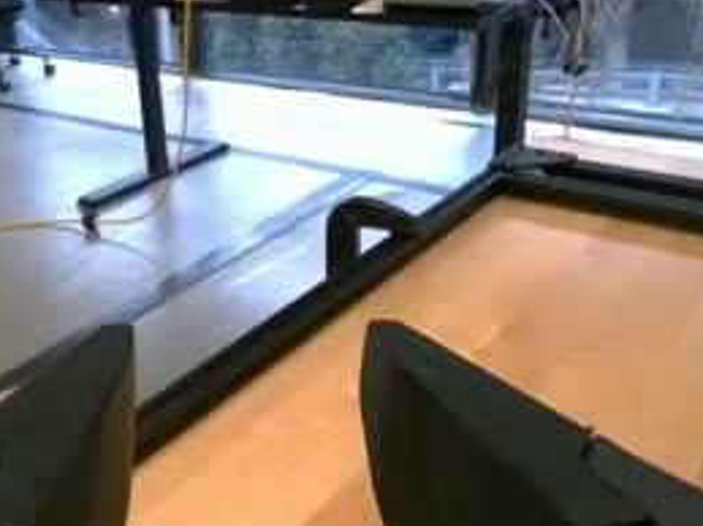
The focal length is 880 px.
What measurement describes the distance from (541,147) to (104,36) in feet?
13.76

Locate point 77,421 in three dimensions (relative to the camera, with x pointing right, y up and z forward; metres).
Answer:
(-0.024, -0.014, 0.075)

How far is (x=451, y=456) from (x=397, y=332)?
0.082 ft

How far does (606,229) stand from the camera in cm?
79.3

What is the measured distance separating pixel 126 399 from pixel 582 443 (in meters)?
0.04

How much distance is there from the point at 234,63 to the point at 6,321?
2.31m

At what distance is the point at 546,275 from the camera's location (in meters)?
0.71

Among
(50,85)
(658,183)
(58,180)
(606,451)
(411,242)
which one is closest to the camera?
(606,451)

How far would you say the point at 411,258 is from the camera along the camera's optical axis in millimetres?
735

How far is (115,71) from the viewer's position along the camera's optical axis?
4.77 m

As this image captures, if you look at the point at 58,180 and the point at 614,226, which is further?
the point at 58,180

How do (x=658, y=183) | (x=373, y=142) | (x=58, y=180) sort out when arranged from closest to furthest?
(x=658, y=183) < (x=58, y=180) < (x=373, y=142)

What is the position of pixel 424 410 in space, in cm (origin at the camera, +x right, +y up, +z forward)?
(0.7, -1.4, 8.9)

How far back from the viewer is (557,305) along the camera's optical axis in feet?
2.21

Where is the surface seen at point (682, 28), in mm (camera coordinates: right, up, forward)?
(1174, 857, 3429)

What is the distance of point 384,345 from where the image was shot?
0.334 feet

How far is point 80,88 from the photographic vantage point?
180.98 inches

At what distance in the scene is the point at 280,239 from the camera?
9.553 ft

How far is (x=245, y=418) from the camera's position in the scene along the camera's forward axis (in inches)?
21.27

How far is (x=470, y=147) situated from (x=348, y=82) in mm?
787

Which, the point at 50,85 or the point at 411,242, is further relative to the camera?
the point at 50,85

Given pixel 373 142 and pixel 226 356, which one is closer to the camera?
pixel 226 356

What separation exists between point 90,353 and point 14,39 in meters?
5.33
